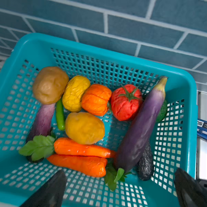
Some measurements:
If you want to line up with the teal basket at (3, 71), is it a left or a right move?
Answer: Easy: left.
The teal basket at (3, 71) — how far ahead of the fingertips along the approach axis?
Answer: Roughly 15.2 cm ahead of the tips.
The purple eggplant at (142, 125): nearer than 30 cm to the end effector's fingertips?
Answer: yes
